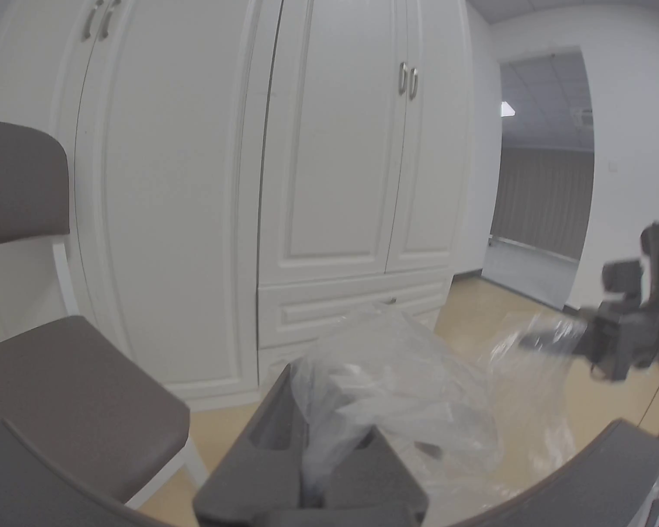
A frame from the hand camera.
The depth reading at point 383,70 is 0.486 m.
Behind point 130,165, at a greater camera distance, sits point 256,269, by 0.201 m.
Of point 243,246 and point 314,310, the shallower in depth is point 243,246.
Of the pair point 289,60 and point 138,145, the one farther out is point 289,60.
